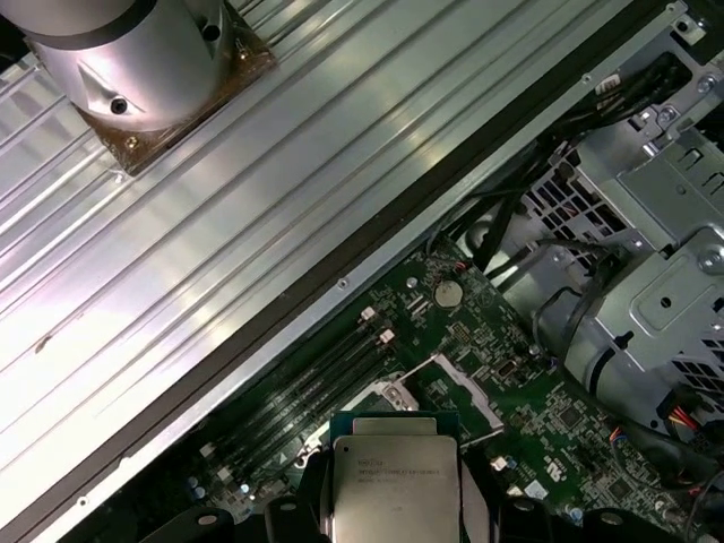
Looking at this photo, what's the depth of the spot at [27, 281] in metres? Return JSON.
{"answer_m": 0.373}

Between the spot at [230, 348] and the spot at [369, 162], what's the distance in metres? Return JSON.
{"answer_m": 0.234}

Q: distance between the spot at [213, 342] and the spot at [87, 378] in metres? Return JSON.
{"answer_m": 0.108}

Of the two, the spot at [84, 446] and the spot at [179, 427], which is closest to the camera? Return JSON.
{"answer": "spot at [179, 427]"}

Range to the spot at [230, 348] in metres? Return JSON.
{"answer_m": 0.183}

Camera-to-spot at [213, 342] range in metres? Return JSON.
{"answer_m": 0.363}

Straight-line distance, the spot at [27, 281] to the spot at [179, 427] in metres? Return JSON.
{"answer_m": 0.287}

